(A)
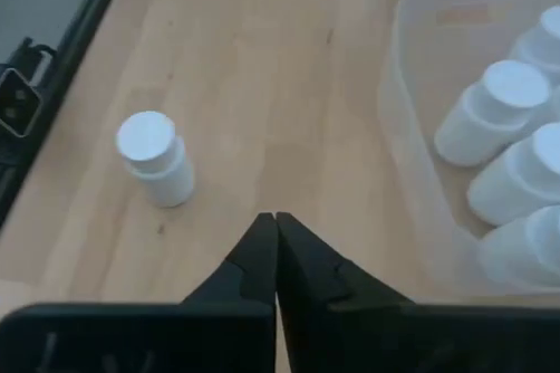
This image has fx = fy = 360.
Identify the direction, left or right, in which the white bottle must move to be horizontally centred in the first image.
right
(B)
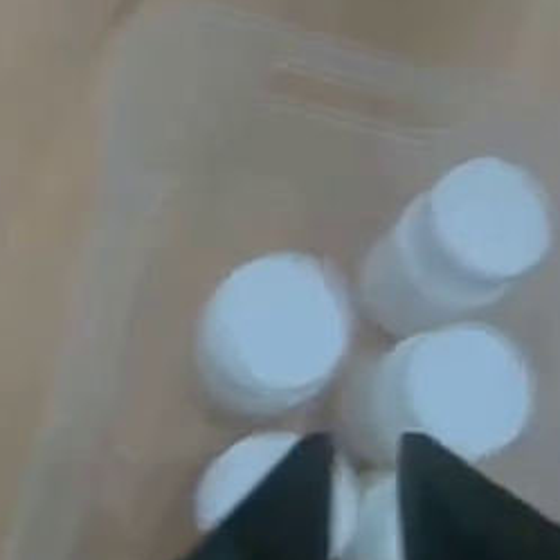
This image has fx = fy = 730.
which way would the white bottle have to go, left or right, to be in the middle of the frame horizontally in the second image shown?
left
